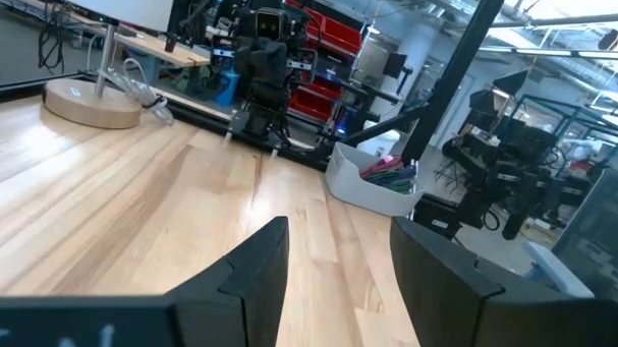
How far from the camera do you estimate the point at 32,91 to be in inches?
21.34

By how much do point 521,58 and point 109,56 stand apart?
18.359 ft

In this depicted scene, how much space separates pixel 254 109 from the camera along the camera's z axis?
28.89 inches

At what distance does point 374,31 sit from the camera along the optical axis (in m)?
4.762

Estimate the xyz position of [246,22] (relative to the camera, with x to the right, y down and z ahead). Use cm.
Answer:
(-11.1, -26.9, 59.0)

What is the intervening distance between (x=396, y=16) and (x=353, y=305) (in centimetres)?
513.1

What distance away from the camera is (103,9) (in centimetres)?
45.9

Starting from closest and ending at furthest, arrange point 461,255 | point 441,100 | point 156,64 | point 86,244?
point 461,255 → point 86,244 → point 441,100 → point 156,64

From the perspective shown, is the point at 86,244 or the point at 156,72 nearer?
the point at 86,244

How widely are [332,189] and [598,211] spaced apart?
1.033 metres

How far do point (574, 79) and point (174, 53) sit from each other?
5293mm

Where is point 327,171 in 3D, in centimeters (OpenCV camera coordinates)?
(4.1, -0.4, 74.1)

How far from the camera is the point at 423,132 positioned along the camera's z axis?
766 millimetres

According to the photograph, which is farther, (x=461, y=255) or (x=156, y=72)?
(x=156, y=72)

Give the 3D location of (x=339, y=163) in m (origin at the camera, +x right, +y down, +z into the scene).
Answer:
(0.063, -0.021, 0.675)

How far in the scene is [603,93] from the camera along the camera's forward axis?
4.475 meters

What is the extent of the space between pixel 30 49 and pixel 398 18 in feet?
14.154

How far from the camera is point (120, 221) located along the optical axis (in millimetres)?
354

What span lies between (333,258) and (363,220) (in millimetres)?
181

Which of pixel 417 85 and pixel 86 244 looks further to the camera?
pixel 417 85

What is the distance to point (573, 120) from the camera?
4656mm

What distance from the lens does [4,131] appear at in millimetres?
418

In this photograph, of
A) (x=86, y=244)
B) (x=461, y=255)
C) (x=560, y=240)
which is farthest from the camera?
(x=560, y=240)
